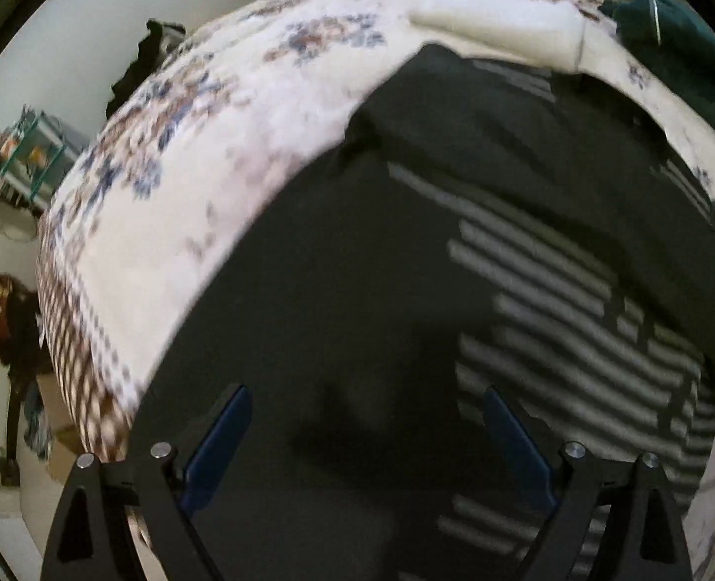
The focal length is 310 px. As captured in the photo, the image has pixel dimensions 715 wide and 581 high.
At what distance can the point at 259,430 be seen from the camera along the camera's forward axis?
16.2 cm

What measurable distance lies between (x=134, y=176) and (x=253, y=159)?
0.207 metres

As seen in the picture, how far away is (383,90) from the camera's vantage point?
0.254 metres

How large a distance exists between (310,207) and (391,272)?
0.261ft

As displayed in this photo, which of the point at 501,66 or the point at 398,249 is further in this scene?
the point at 501,66

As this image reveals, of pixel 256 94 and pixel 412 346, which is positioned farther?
pixel 256 94

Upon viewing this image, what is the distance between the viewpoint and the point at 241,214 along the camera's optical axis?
0.791 feet

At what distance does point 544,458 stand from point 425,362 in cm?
10.2

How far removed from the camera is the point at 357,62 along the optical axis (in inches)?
12.44

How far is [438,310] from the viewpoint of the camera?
0.173m

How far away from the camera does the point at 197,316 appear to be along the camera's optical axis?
0.654 ft

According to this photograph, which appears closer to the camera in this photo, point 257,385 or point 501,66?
point 257,385

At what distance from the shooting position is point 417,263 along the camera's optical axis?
0.186m

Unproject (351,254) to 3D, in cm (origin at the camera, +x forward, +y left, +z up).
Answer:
(19.5, 0.4, 2.3)

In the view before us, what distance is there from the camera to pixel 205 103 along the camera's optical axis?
0.344 metres

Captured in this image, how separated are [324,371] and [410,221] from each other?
111 millimetres

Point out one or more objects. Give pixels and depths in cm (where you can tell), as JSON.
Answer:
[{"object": "black striped garment", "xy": [463, 260]}, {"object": "floral bed", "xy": [215, 171], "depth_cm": 27.4}]

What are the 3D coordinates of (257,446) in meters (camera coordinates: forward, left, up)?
(0.159, 0.061, -0.092)
